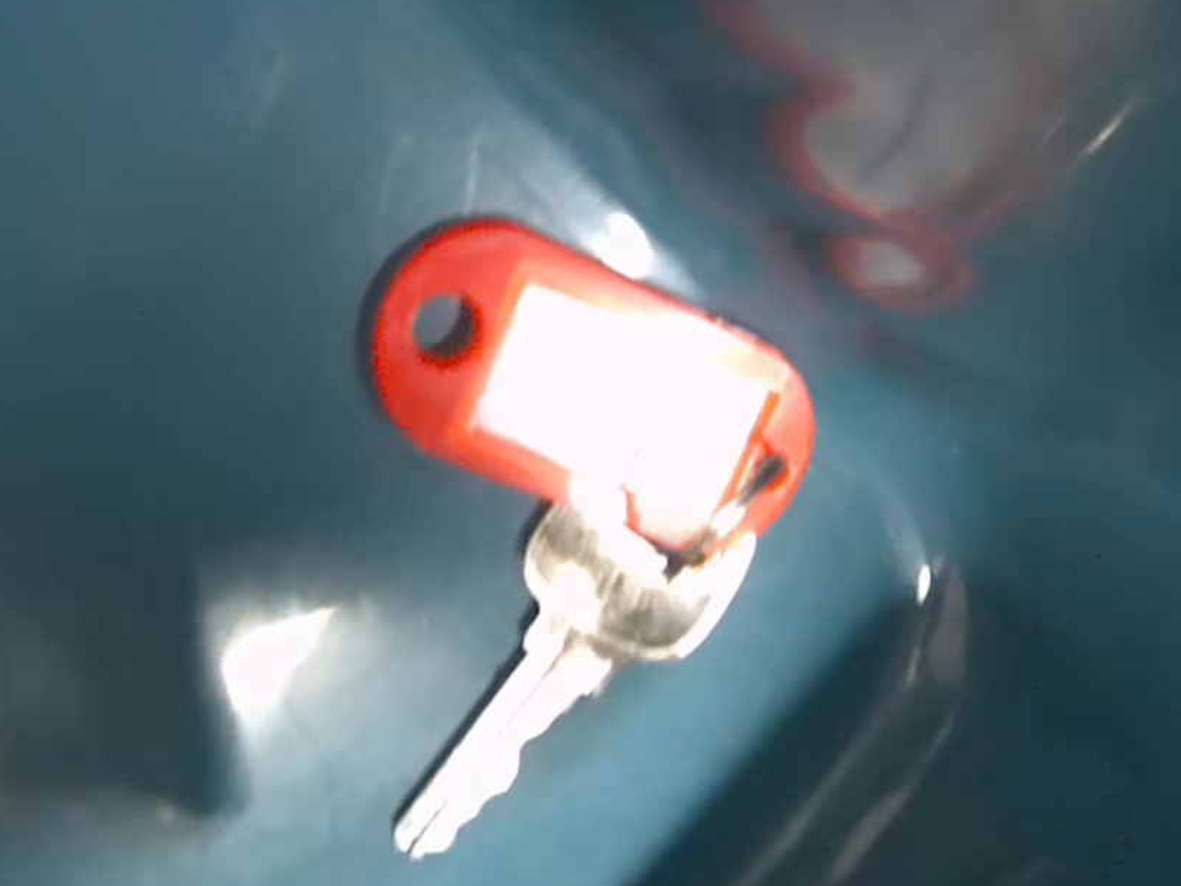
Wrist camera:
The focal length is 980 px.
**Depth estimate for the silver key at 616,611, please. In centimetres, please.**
11 cm

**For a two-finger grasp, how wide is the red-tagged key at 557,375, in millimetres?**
22 mm

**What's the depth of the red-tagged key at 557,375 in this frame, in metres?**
0.09 m

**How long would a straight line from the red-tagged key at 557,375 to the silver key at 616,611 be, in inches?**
1 in

